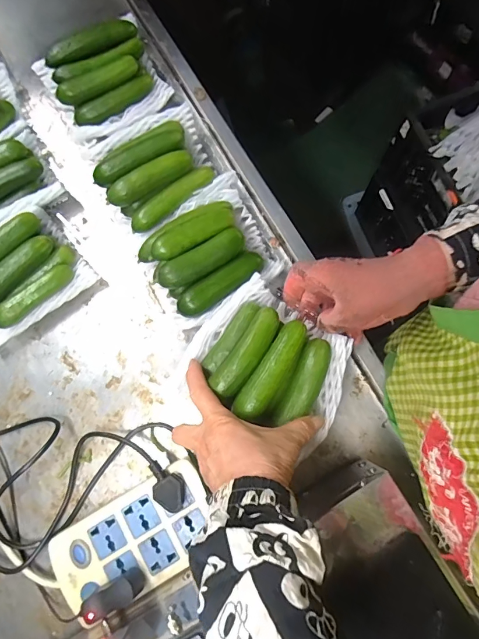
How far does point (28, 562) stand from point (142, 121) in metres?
0.546

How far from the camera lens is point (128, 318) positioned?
499 mm

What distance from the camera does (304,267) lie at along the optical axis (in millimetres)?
391

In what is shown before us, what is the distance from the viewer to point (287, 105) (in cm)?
147.3

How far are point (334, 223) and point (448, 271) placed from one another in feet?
4.526

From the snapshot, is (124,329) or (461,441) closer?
(461,441)

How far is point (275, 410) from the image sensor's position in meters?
0.383

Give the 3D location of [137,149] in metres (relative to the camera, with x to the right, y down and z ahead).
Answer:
(-0.121, -0.203, 0.469)

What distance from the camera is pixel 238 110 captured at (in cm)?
151.1

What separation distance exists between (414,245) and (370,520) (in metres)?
0.284

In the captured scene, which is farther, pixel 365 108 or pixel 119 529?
pixel 365 108

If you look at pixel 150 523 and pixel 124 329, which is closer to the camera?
pixel 150 523

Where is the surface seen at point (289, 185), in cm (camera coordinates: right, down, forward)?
(20.8, -55.1, 162.1)

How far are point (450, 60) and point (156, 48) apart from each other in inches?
49.11

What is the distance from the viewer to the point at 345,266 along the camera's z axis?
1.192 feet

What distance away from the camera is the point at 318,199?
63.99 inches

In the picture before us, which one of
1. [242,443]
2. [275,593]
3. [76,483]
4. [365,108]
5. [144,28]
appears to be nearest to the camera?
[275,593]

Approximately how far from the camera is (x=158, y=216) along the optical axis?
18.91 inches

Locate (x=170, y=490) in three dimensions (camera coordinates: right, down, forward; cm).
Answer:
(-7.2, 17.8, 40.9)

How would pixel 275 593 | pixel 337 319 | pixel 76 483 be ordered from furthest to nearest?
pixel 76 483, pixel 337 319, pixel 275 593

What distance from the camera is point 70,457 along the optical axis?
1.535 ft

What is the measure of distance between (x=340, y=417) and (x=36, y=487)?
366 millimetres

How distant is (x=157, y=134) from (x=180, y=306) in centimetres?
21.1
